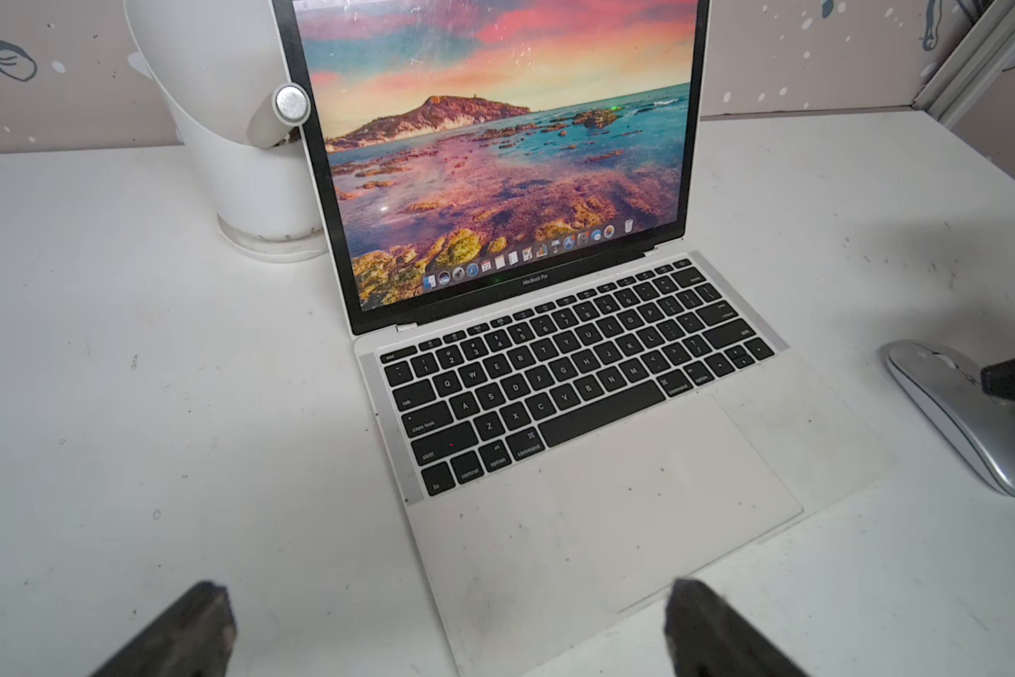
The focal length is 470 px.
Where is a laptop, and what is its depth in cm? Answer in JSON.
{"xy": [502, 76], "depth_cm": 29.4}
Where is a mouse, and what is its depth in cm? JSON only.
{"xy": [993, 429], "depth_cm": 31.6}
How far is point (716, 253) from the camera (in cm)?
41.5
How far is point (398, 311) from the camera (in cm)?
33.8
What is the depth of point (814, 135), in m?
0.541
